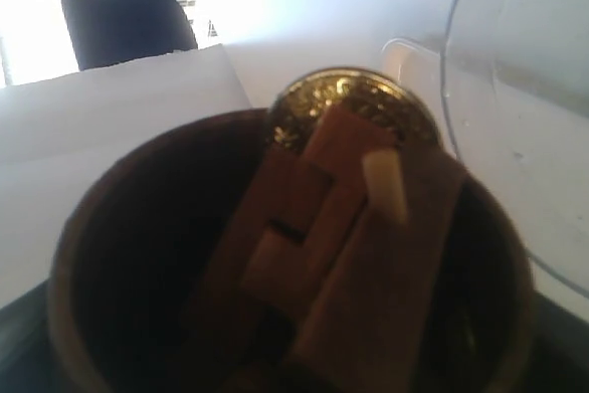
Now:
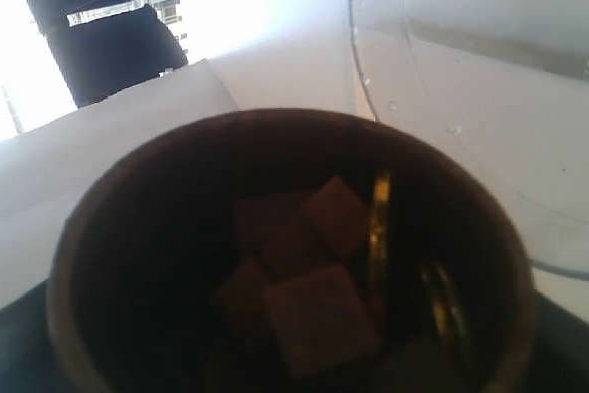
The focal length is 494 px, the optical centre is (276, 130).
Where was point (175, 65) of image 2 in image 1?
[183, 47]
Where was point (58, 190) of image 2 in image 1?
[56, 147]
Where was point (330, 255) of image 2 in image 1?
moved
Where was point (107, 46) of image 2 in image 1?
[119, 16]
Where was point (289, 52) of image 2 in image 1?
[313, 52]
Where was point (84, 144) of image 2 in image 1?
[90, 106]
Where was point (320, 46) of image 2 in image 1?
[345, 51]
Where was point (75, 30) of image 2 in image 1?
out of view
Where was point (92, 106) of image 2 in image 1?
[103, 70]
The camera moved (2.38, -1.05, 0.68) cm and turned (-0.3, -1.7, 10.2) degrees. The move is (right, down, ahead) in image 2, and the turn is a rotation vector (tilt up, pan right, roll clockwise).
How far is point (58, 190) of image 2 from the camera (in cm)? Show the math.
Match in image 1: (56, 147)
Lens distortion: small
Without the rotation = (56, 147) rotated by (0.3, 1.7, -10.2) degrees = (79, 181)
Disparity in x = 79 - 58 = 21 px
Pixels from centre = 79 - 276 = -197 px
Depth = (focal length * move right - pixels from centre * move ahead) / disparity = (494 * 2.38 - (-197) * 0.68) / 21 = (1175.72 - (-133.96)) / 21 = 1309.68 / 21 = 62.4 cm
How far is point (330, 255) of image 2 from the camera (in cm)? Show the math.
Match in image 1: it moved, so can't triangulate
Estimated depth ~ 9.6 cm
